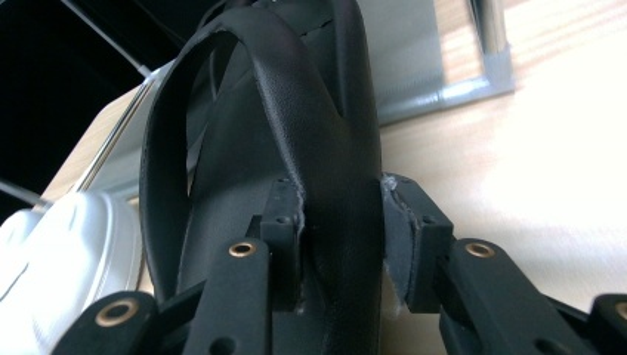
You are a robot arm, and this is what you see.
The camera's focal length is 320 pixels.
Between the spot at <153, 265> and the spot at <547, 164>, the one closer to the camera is the spot at <547, 164>.
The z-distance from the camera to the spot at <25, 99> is 119 cm.
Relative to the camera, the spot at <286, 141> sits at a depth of 9 cm.
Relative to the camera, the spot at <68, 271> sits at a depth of 21 cm.
